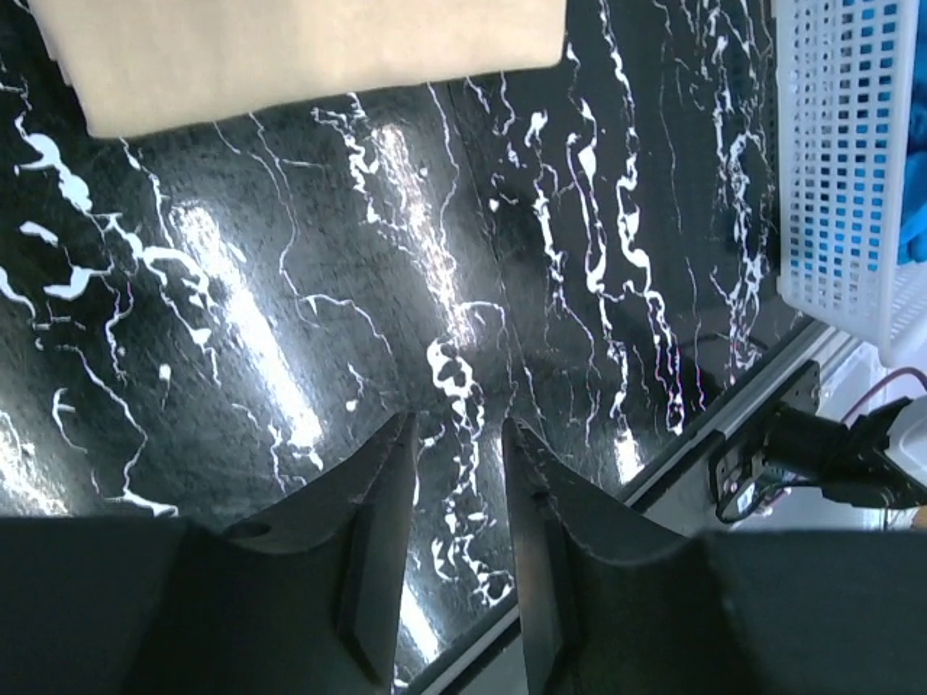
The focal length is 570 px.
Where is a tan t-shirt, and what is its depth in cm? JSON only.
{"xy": [290, 51], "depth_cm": 21.5}
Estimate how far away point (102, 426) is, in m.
0.23
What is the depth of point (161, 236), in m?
0.23
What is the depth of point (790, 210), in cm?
48.6
